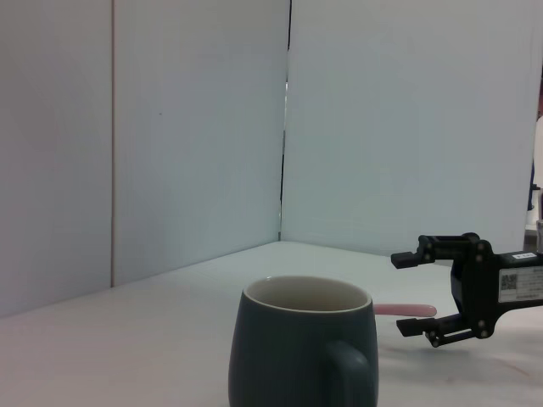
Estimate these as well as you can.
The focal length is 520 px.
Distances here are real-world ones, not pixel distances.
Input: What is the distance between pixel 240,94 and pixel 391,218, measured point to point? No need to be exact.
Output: 33cm.
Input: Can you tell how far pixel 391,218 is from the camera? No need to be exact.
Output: 88cm.
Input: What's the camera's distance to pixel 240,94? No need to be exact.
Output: 82cm.
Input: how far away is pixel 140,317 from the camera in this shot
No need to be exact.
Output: 52cm.
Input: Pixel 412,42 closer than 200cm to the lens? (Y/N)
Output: Y.
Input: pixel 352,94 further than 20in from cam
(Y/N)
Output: Y.
